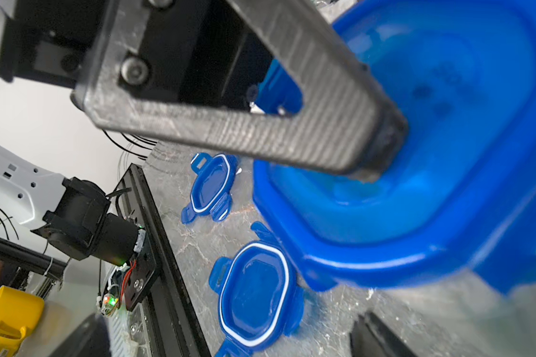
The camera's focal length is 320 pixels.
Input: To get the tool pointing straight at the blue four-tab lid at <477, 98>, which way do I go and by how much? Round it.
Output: 2 inches to the right, 3 inches up
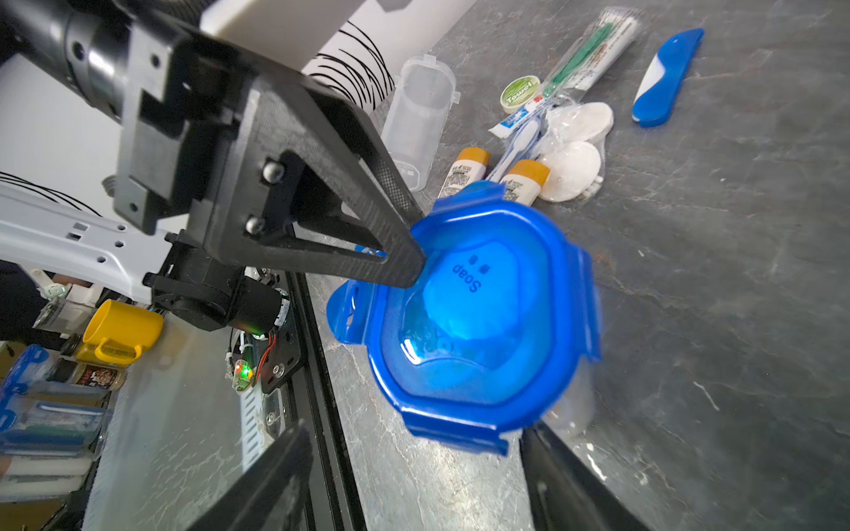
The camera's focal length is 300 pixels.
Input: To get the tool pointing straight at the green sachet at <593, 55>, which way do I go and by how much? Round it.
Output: 7 inches to the right, 5 inches up
